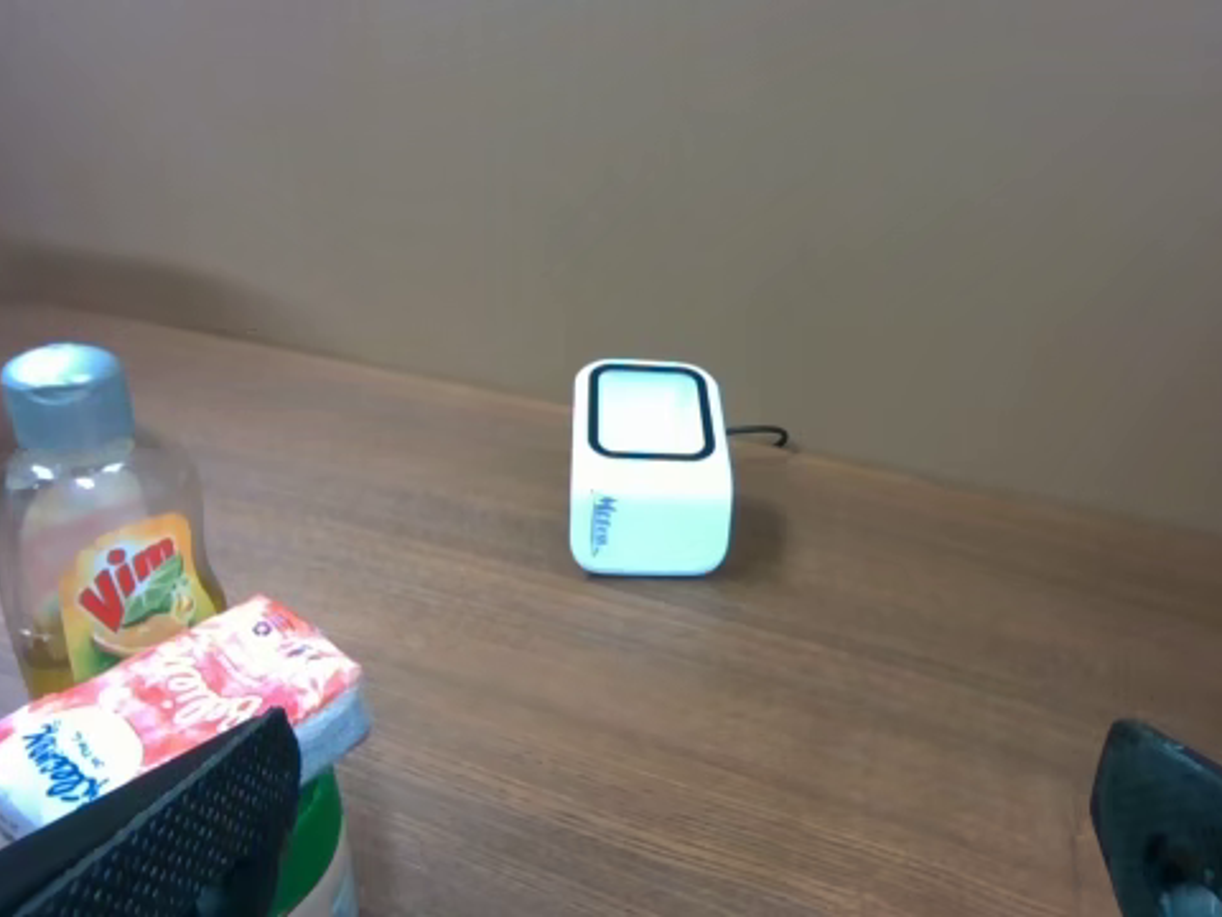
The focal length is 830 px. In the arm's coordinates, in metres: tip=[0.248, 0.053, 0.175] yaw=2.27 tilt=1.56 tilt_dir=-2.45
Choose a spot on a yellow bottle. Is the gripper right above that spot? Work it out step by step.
Yellow bottle: at (108, 584)
Where the gripper would land: below the image
Offset right in the image ≈ -0.184 m
Offset up in the image ≈ 0.153 m
Image right, in the arm's axes = (cos(yaw), sin(yaw)) = (cos(2.27), sin(2.27)) = (-0.644, 0.765)
Image up, in the arm's axes = (-sin(yaw), cos(yaw)) = (-0.765, -0.644)
Move = offset right · image right + offset up · image up = -0.184 · (-0.644, 0.765) + 0.153 · (-0.765, -0.644) = (0.001, -0.239) m
Target = tip + move = (0.248, 0.053) + (0.001, -0.239) = (0.249, -0.186) m
Length of the move = √(0.001² + (-0.239)²) = 0.239 m
Lined up (within 0.02 m)? 0.239 ≥ 0.02, so no
